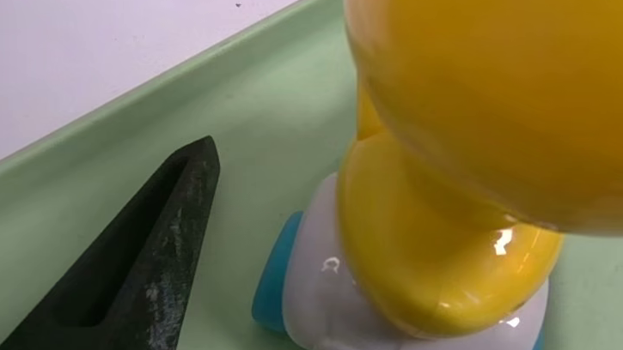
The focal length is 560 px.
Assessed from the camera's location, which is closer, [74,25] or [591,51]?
[591,51]

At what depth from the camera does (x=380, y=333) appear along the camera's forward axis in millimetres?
93

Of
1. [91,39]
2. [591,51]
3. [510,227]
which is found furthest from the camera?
[91,39]

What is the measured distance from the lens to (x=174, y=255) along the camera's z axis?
99mm

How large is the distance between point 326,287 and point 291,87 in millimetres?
73

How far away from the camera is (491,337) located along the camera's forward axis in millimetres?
92

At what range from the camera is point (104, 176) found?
139 millimetres

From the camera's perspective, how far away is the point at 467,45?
47 mm

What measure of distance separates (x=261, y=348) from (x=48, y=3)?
114mm

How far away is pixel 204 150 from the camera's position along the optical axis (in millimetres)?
119

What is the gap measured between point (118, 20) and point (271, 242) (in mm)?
79

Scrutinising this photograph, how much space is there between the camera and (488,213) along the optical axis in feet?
0.249

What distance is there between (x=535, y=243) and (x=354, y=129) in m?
0.074

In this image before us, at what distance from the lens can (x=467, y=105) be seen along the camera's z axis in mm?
48

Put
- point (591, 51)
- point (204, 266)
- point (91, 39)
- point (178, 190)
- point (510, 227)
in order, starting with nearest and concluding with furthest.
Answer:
1. point (591, 51)
2. point (510, 227)
3. point (178, 190)
4. point (204, 266)
5. point (91, 39)

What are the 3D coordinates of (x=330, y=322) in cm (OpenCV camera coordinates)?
(0.4, 2.6, 9.7)

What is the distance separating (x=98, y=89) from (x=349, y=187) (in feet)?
0.287

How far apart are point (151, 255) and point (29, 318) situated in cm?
1.8

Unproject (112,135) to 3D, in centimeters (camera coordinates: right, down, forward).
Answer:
(-4.7, -1.0, 14.0)

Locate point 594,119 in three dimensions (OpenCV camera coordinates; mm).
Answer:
(24, -5, 44)

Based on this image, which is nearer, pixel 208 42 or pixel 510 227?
pixel 510 227

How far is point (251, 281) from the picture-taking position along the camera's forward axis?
0.130 m

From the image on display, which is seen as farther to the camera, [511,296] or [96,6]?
[96,6]
